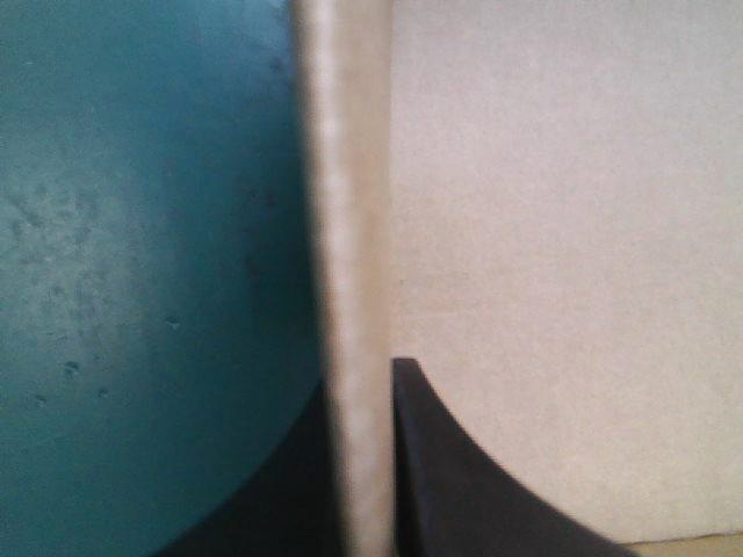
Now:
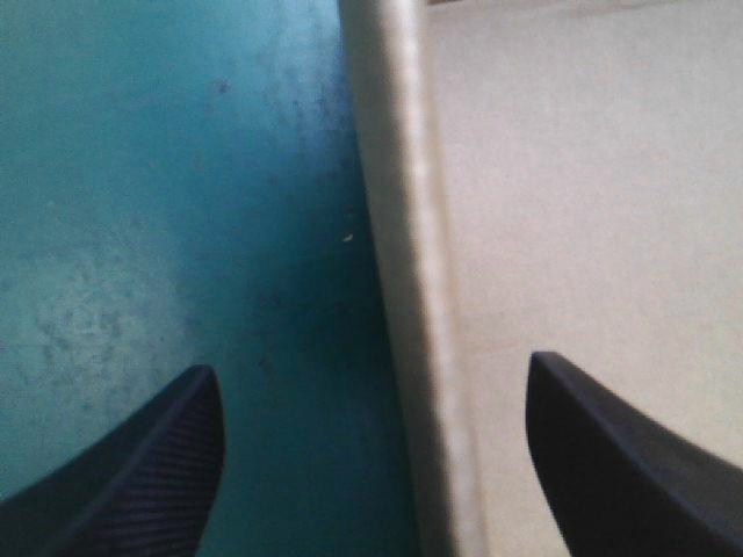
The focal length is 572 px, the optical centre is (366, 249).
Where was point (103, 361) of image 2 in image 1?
[77, 243]
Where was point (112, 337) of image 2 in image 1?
[88, 218]
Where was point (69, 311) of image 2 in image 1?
[42, 185]
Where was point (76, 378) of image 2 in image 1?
[46, 258]
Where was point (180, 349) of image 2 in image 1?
[160, 239]
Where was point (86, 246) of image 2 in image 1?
[65, 116]
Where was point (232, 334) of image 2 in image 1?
[217, 229]
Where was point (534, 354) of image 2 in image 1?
on the gripper
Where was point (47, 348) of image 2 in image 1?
[16, 223]
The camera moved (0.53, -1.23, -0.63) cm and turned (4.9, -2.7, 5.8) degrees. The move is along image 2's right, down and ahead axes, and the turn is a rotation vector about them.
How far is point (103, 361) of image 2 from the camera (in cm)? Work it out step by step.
Same point in image 1: (77, 243)
Lens distortion: small
With the camera's turn undone = (77, 243) rotated by (-4.9, 2.7, -5.8) degrees = (112, 319)
Parallax in y = 319 - 361 = -42 px
Pixels from centre = 319 - 249 = 70 px
Depth = (focal length * move down - pixels from centre * move ahead) / parallax = (572 * (-1.23) - 70 * (-0.63)) / (-42) = (-703.56 - (-44.1)) / (-42) = -659.46 / (-42) = 15.7 cm
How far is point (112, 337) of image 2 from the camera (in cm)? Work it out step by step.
Same point in image 1: (88, 218)
Lens distortion: small
With the camera's turn undone = (88, 218) rotated by (-4.9, 2.7, -5.8) degrees = (121, 293)
Parallax in y = 293 - 337 = -44 px
Pixels from centre = 293 - 249 = 44 px
Depth = (focal length * move down - pixels from centre * move ahead) / parallax = (572 * (-1.23) - 44 * (-0.63)) / (-44) = (-703.56 - (-27.72)) / (-44) = -675.84 / (-44) = 15.4 cm
